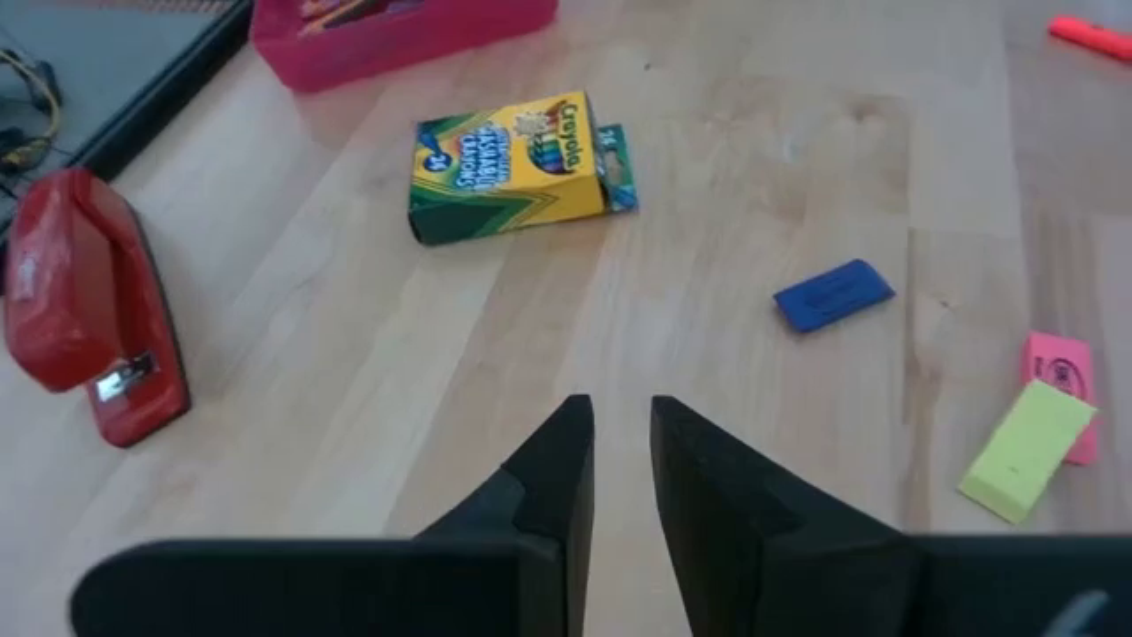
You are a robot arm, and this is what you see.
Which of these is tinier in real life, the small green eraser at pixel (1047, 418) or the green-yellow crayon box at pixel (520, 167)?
the small green eraser
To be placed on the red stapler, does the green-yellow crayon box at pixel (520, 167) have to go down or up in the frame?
down
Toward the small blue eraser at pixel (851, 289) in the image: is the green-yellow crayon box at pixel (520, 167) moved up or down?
down
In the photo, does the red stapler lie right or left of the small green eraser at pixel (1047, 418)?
left
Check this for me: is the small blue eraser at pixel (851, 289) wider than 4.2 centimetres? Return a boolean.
false
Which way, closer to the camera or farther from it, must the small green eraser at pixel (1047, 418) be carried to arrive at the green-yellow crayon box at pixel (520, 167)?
farther
